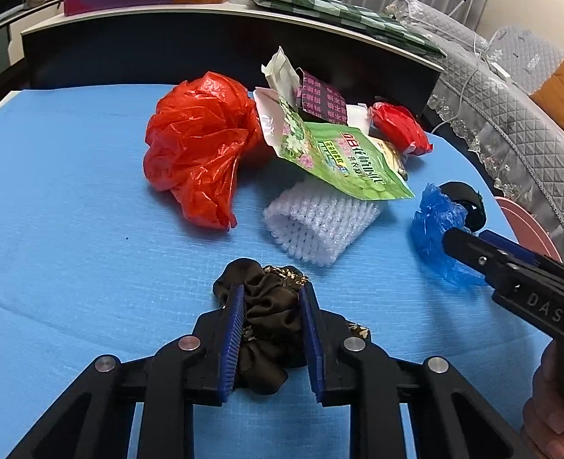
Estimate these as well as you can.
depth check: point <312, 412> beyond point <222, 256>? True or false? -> false
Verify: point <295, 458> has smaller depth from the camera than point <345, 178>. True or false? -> true
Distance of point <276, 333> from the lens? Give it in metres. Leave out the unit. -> 0.109
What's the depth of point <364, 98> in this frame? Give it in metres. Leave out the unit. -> 0.314
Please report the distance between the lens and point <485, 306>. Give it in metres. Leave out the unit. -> 0.182
